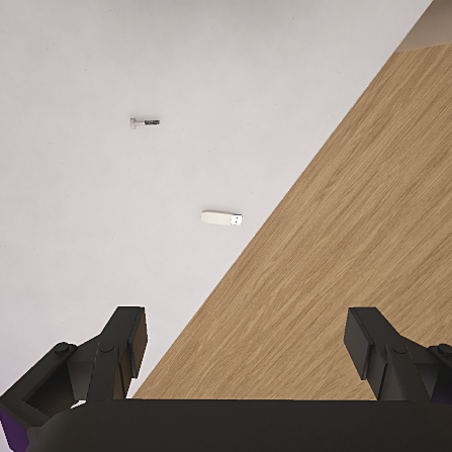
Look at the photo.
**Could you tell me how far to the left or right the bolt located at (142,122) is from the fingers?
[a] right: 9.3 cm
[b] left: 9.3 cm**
b

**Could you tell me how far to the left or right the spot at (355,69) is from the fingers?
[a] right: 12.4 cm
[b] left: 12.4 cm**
a

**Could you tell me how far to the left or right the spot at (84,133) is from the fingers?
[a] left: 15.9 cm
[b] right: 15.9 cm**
a

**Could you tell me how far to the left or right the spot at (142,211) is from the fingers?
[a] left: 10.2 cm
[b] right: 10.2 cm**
a

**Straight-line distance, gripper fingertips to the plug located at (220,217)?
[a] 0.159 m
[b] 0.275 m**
b

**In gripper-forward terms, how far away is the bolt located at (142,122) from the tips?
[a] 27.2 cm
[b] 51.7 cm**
a

